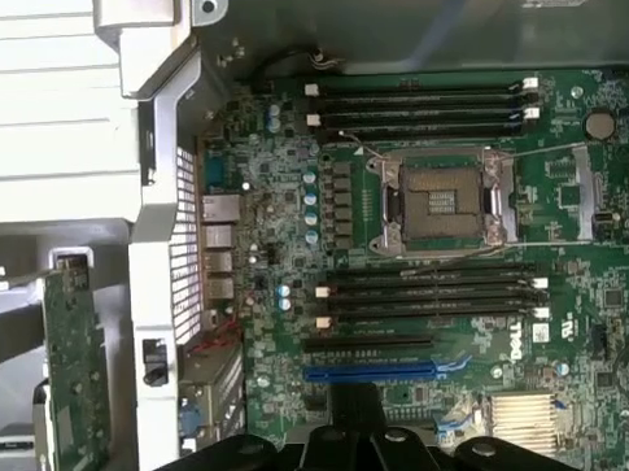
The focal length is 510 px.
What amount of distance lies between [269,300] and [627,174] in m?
0.266

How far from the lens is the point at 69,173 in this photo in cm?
38.1

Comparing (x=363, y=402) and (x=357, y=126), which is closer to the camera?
(x=363, y=402)

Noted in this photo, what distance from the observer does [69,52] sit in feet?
1.250

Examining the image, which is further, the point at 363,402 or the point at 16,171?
the point at 16,171

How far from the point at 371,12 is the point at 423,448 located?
0.681ft

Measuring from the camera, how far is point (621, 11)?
258mm

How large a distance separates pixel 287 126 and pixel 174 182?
15.0cm

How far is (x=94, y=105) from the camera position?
0.381 metres

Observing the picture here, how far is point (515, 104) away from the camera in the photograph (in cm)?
35.3

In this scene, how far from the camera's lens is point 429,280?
1.168 ft

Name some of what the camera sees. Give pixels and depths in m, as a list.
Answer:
- CPU socket [442, 203]: 0.356 m
- green motherboard [549, 196]: 0.356 m

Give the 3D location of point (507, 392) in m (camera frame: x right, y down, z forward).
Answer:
(0.137, 0.111, 0.358)

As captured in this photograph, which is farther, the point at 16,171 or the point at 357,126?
the point at 16,171

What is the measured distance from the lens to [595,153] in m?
0.356

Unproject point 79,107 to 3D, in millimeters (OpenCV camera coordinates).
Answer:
(-176, -96, 381)

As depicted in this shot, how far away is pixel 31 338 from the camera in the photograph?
13.80 inches

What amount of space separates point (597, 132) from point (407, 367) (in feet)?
0.691
